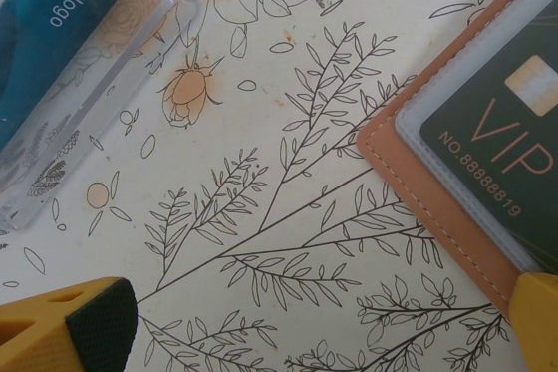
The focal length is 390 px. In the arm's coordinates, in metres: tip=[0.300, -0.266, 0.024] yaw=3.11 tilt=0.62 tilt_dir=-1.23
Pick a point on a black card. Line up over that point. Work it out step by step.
Black card: at (536, 136)
Where the gripper would land: (337, 281)
Error right in the image ~ 0.050 m
Error up in the image ~ 0.036 m
Image right, in the arm's axes = (cos(yaw), sin(yaw)) = (cos(3.11), sin(3.11)) = (-1.000, 0.032)
Image up, in the arm's axes = (-sin(yaw), cos(yaw)) = (-0.032, -1.000)
Move = error right * image right + error up * image up = 0.050 * (-1.000, 0.032) + 0.036 * (-0.032, -1.000) = (-0.051, -0.034) m
New position = tip + move = (0.300, -0.266) + (-0.051, -0.034) = (0.249, -0.300) m
Distance to move = sqrt((-0.051)**2 + (-0.034)**2) = 0.061 m
Already lined up (within 0.02 m)? 0.061 >= 0.02, so no
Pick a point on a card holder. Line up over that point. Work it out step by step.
Card holder: at (400, 166)
Where the gripper would land: (337, 281)
Error right in the image ~ 0.019 m
Error up in the image ~ 0.031 m
Image right, in the arm's axes = (cos(yaw), sin(yaw)) = (cos(3.11), sin(3.11)) = (-1.000, 0.032)
Image up, in the arm's axes = (-sin(yaw), cos(yaw)) = (-0.032, -1.000)
Move = error right * image right + error up * image up = 0.019 * (-1.000, 0.032) + 0.031 * (-0.032, -1.000) = (-0.020, -0.030) m
New position = tip + move = (0.300, -0.266) + (-0.020, -0.030) = (0.280, -0.296) m
Distance to move = sqrt((-0.020)**2 + (-0.030)**2) = 0.036 m
Already lined up (within 0.02 m)? 0.036 >= 0.02, so no
